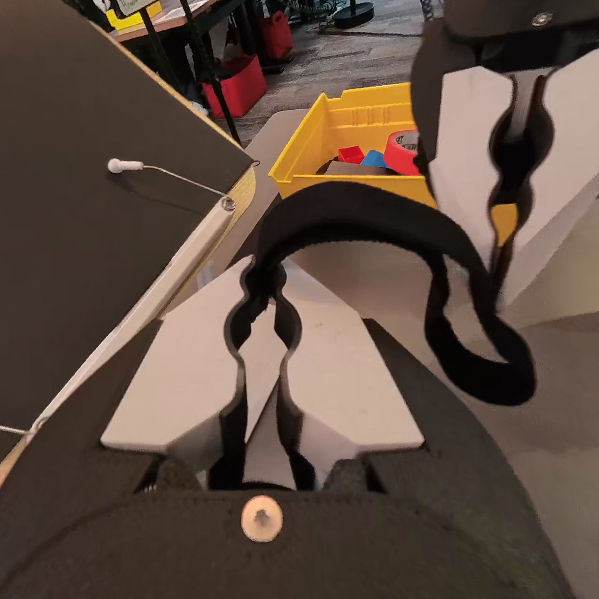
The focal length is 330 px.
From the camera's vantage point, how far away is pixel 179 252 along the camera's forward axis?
23.3cm

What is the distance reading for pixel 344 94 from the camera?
0.50m

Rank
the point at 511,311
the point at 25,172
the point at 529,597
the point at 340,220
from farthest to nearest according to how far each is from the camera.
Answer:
the point at 511,311 → the point at 25,172 → the point at 340,220 → the point at 529,597

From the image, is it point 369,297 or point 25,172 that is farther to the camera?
point 369,297

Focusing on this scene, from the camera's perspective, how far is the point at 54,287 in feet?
0.64

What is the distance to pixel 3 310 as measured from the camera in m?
0.18

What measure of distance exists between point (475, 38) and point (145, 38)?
2.44m

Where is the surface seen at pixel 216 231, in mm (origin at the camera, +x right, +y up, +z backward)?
(-66, 52, -243)

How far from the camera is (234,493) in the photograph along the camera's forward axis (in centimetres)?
5.2

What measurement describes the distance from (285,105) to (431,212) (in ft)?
8.80

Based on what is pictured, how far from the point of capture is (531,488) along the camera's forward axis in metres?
0.27

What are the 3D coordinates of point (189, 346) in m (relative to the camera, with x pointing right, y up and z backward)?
(-0.029, -0.012, -0.083)

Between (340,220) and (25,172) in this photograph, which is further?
(25,172)

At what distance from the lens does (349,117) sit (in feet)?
1.70

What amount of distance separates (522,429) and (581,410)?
47 millimetres

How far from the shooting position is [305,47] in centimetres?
305.5

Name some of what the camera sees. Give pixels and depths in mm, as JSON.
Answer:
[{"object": "yellow bin", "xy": [322, 136], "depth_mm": 521}, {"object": "red tape roll", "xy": [401, 153], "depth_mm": 411}, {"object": "black shade", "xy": [0, 153], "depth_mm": 198}, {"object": "black fabric strap", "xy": [360, 213], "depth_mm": 94}]

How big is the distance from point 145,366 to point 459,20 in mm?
184
